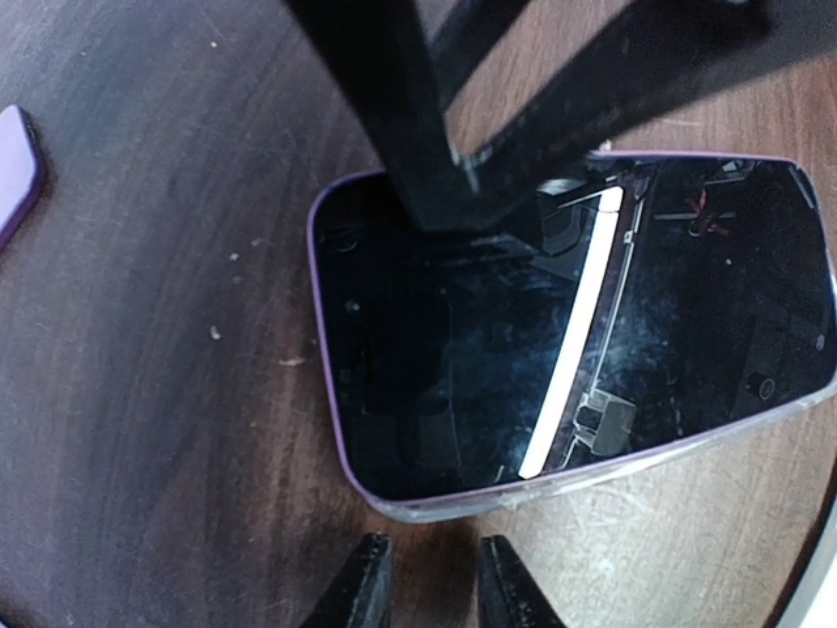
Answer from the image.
The phone at (637, 319) — how much sideways and how much up or down to line up?
=> right 4.5 centimeters, then up 5.1 centimeters
Please report the distance between the lens and the phone at (637, 319).
=> 9.1 centimeters
